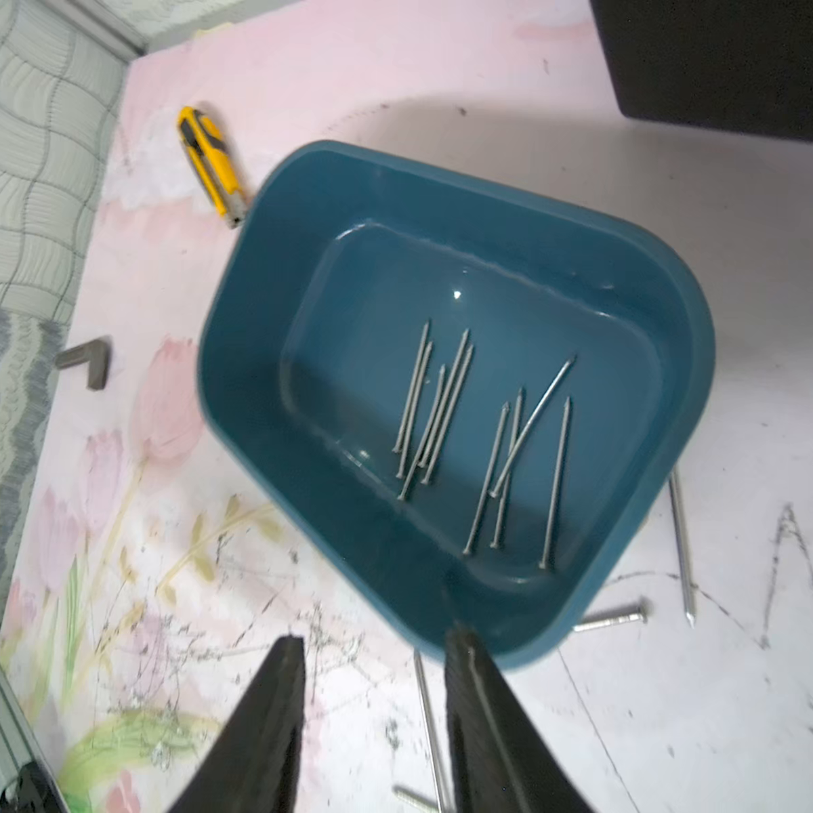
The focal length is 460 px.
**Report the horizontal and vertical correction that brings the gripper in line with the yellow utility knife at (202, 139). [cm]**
left: 14.9 centimeters, up: 9.8 centimeters

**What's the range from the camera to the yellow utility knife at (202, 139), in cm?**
39.5 centimeters

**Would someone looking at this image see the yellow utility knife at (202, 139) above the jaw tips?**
yes

